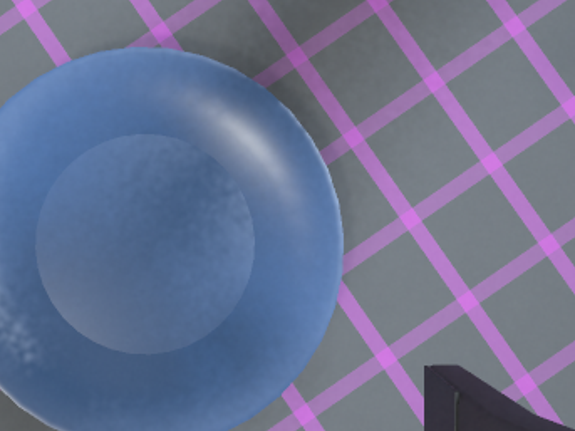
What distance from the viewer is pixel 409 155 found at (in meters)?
0.370

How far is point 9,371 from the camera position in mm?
338

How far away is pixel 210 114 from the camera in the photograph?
347 mm

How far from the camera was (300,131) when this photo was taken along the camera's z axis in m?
0.346

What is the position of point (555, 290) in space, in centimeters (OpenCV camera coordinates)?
(12.7, 3.5, 38.2)

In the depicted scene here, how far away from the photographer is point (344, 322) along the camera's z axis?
371mm

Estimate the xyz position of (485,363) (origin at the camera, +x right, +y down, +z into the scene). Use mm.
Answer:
(93, 70, 380)

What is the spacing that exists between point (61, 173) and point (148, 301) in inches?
2.92

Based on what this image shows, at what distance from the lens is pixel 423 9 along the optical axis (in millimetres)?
367

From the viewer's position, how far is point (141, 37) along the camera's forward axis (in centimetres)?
35.1

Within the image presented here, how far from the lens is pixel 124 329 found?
0.355 meters
